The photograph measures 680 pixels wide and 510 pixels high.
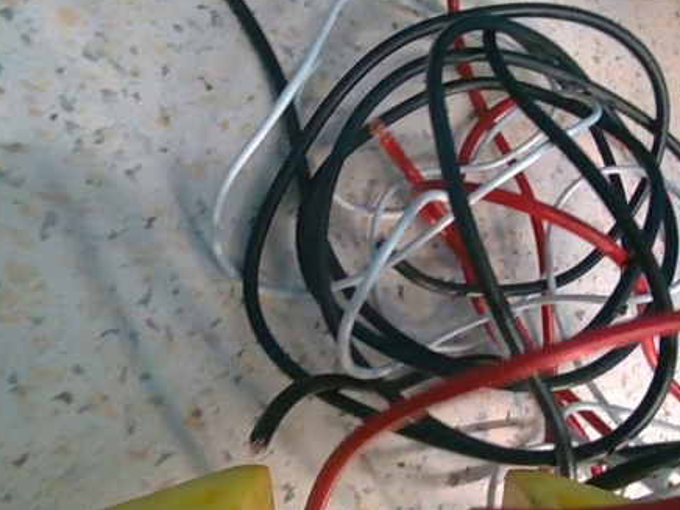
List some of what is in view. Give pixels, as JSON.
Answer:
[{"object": "black cable", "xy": [255, 261]}, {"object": "white cable", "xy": [244, 158]}]

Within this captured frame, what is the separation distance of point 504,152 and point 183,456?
0.119 metres

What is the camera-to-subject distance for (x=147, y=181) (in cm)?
11.7

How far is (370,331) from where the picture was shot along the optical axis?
0.403 feet

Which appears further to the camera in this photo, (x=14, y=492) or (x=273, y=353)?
(x=273, y=353)

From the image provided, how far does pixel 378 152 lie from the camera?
0.150 metres

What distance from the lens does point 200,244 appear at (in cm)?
12.1

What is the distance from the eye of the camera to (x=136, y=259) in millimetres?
114

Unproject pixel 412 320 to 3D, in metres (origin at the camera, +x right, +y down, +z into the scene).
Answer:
(0.018, 0.016, 0.147)

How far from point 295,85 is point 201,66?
0.067 feet

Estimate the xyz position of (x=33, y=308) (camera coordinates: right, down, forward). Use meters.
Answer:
(-0.051, 0.009, 0.103)

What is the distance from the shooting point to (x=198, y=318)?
11.8cm

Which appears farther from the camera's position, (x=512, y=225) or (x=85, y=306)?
(x=512, y=225)

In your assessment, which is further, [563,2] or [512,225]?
[563,2]

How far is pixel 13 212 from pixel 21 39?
31 millimetres

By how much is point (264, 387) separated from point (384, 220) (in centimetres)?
5.0

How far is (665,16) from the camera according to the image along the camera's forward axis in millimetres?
250

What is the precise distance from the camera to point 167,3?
12.6 centimetres
